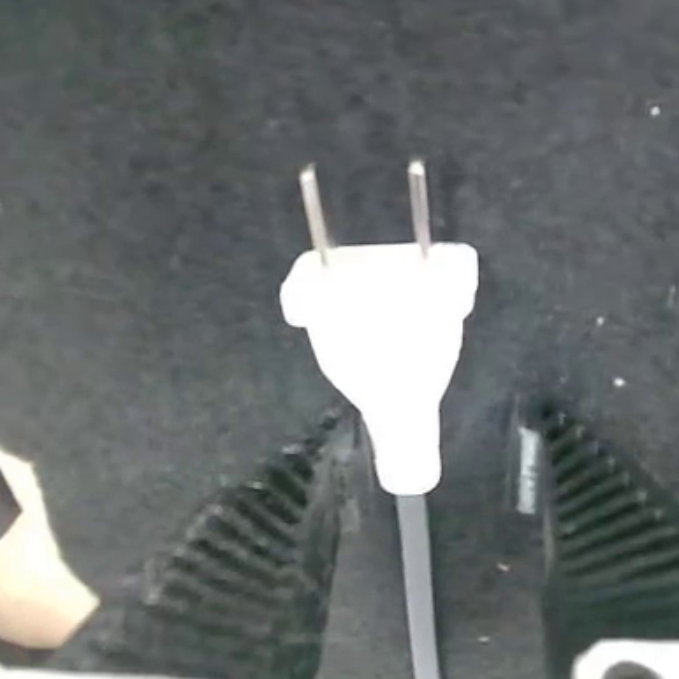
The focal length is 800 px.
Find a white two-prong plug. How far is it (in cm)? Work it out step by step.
Pixel: (382, 310)
Opposite edges: (282, 307), (462, 337)
Size in pixels = sqrt((462 - 282)^2 + (337 - 307)^2) = 182 px
Real size: about 2.5 cm
Depth = focal length * real size / size in pixels = 800 * 2.5 / 182 = 11.0 cm
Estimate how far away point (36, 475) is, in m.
0.132
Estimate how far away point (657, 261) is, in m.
0.105
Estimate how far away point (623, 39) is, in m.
0.092
